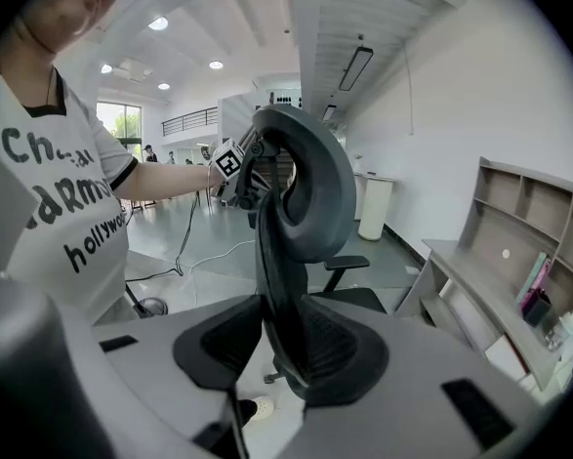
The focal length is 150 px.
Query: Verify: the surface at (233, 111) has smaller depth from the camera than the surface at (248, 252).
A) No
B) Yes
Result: A) No
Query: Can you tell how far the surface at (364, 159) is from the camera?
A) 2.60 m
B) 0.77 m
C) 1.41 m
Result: A) 2.60 m
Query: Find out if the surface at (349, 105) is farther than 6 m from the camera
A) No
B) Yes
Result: A) No
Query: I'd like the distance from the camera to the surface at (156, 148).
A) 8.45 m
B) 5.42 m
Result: B) 5.42 m
